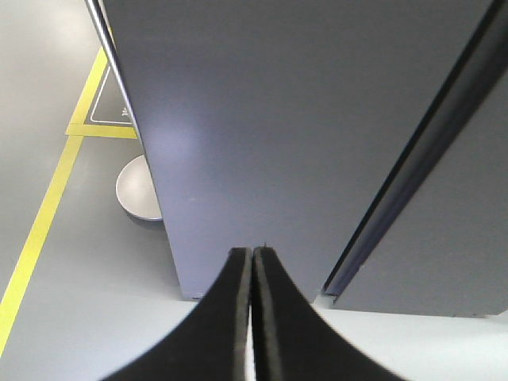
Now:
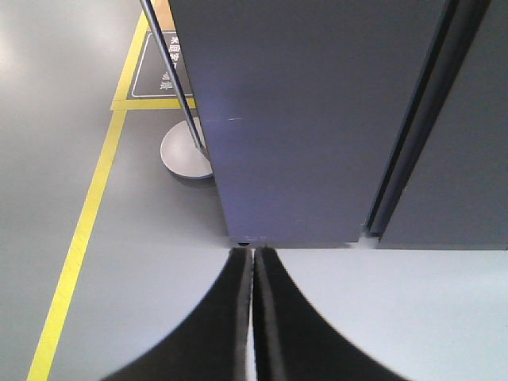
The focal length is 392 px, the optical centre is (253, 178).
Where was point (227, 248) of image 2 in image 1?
[178, 300]
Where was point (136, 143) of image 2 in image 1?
[90, 174]
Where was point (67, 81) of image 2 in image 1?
[21, 96]
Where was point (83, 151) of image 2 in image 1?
[31, 178]
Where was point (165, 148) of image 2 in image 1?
[121, 184]
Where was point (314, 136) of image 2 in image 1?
[277, 218]
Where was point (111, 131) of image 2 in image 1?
[64, 158]
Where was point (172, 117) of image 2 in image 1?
[132, 149]
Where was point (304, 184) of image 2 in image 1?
hidden
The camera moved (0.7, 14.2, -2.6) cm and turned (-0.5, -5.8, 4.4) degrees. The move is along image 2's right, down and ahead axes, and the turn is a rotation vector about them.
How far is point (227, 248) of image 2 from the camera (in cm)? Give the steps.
Same point in image 1: (178, 300)
Lens distortion: small
Corrected for the turn = (178, 300) rotated by (0.5, 5.8, -4.4) degrees = (228, 299)
Disparity in y = 299 - 248 = 51 px
Pixels from centre = 299 - 178 = 121 px
Depth = (focal length * move down - pixels from centre * move ahead) / disparity = (392 * 14.2 - 121 * (-2.6)) / 51 = (5566.4 - (-314.6)) / 51 = 5881 / 51 = 115.3 cm
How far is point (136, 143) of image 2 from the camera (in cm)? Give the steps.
Same point in image 1: (90, 174)
Lens distortion: small
Corrected for the turn = (90, 174) rotated by (0.5, 5.8, -4.4) degrees = (135, 181)
Disparity in y = 181 - 143 = 38 px
Pixels from centre = 181 - 178 = 3 px
Depth = (focal length * move down - pixels from centre * move ahead) / disparity = (392 * 14.2 - 3 * (-2.6)) / 38 = (5566.4 - (-7.8)) / 38 = 5574.2 / 38 = 146.7 cm
